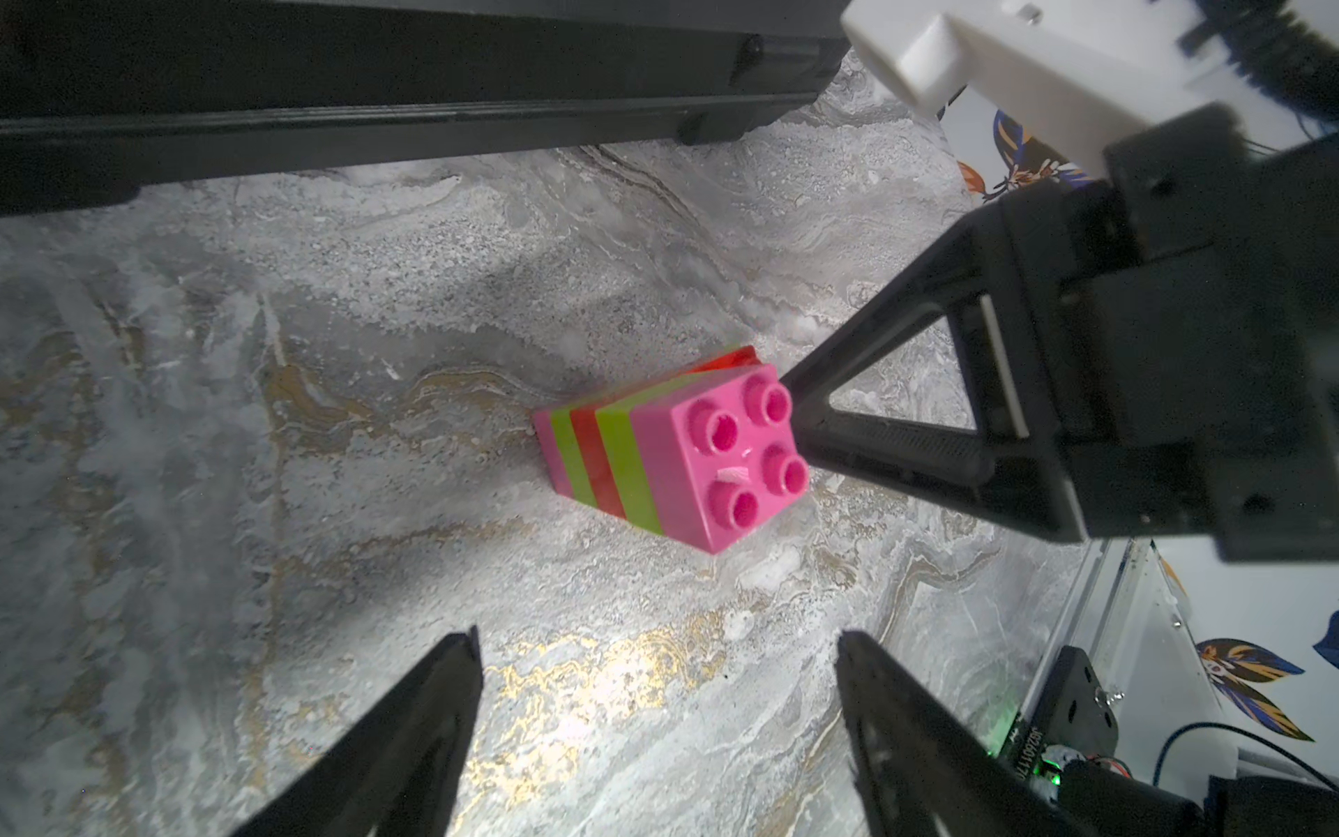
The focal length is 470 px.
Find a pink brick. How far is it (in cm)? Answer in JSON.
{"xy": [727, 472], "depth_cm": 9.8}
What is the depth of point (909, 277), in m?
0.12
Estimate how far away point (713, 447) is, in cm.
9.6
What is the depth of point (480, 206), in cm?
18.1
